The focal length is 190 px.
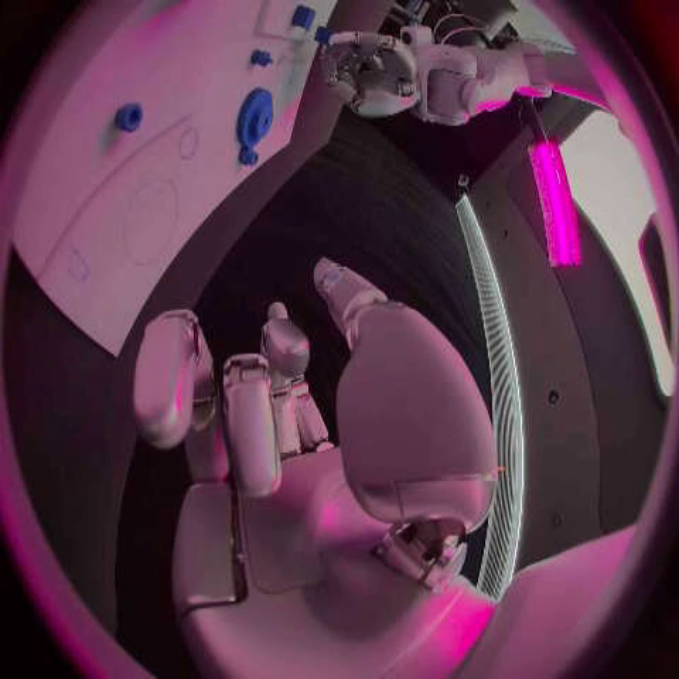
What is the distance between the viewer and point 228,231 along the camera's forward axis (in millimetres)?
270

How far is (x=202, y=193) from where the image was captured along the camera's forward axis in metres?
0.15

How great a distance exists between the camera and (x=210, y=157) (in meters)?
0.13

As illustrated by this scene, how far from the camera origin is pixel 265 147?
0.22m

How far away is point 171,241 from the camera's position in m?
0.14

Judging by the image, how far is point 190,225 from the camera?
0.520 ft

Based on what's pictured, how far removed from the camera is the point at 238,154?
0.575ft

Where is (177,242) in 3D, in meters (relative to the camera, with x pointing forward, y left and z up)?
(0.150, 0.167, 0.081)

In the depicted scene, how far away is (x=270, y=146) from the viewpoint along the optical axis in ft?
0.78

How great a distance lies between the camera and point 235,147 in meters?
0.16
